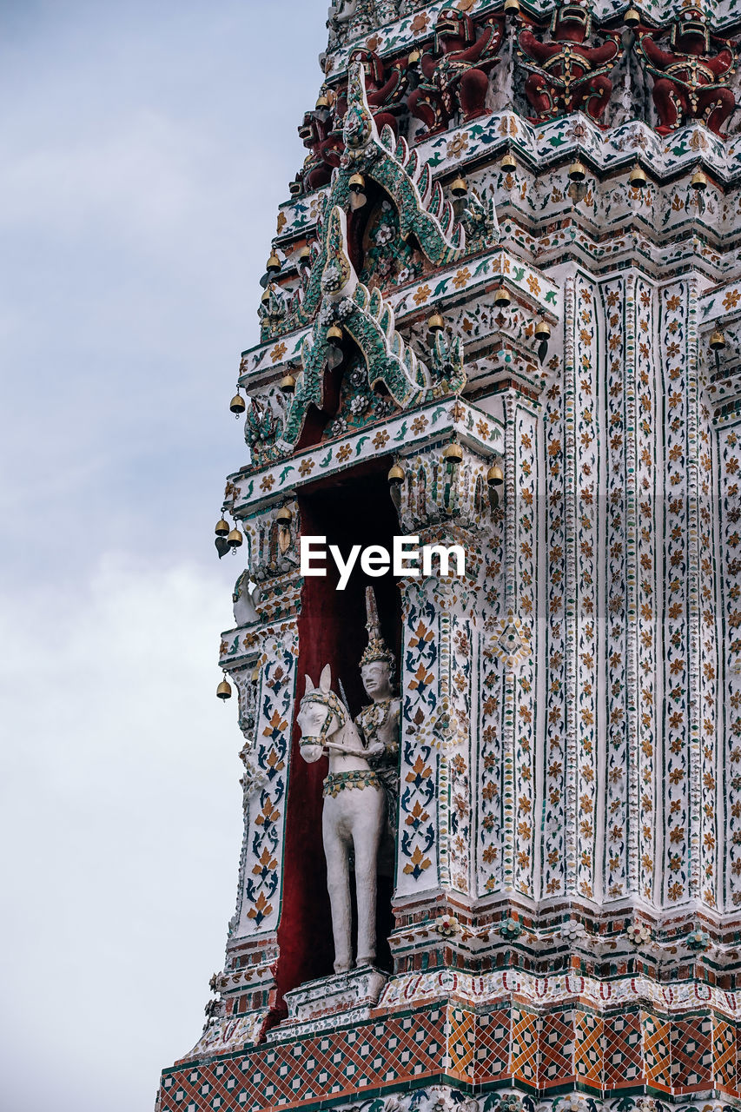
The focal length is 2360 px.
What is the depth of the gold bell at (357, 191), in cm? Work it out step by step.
Edge pixels: (355, 173), (358, 208)
True size ≈ 24.1 cm
Size in the image = √((358 − 355)² + (208 − 173)²) = 35 px
Depth = focal length × true size / size in the image = 2360 × 24.1 / 35 = 1625.0 cm
